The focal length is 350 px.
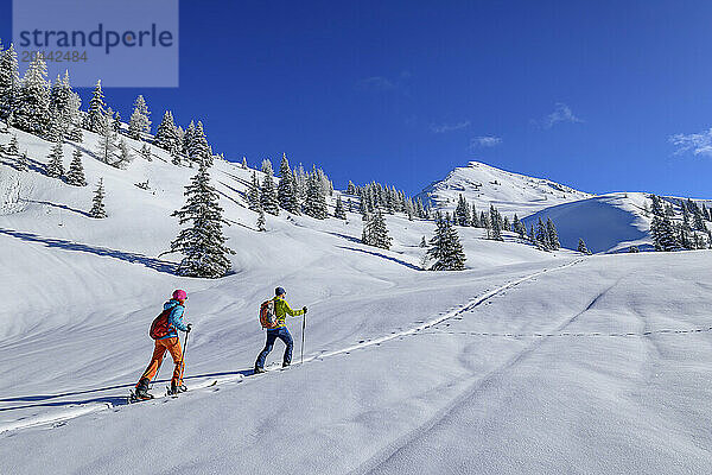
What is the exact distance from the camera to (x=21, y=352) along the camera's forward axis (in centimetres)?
1176

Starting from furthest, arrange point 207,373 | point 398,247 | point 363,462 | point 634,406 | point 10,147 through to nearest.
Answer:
point 398,247 → point 10,147 → point 207,373 → point 634,406 → point 363,462

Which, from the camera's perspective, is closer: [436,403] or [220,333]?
[436,403]

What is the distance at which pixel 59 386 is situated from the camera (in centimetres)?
774

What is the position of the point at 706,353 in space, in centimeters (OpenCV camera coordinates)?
(597, 197, 591)

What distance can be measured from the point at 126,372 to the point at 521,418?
932cm

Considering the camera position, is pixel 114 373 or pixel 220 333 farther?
pixel 220 333

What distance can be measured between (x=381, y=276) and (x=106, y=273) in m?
18.5

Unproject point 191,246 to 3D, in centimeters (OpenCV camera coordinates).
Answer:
(-1270, 69, 2681)

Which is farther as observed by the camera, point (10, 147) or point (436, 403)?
point (10, 147)

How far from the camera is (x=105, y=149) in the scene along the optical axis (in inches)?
2333

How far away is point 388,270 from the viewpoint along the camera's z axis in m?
29.8

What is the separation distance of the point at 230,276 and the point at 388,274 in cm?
1214

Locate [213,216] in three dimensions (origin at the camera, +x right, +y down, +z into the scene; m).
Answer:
(-11.42, -1.66, 27.72)

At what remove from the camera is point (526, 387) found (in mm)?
4934

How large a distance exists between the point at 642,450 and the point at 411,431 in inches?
81.8

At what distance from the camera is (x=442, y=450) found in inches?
130

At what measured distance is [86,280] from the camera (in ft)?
69.7

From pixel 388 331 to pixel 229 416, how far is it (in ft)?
21.4

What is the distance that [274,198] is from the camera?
66.0m

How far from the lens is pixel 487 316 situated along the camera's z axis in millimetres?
11117

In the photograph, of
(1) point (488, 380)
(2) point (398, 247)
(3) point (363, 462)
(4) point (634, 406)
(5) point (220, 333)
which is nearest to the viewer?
(3) point (363, 462)

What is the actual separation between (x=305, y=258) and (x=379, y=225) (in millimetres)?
31887
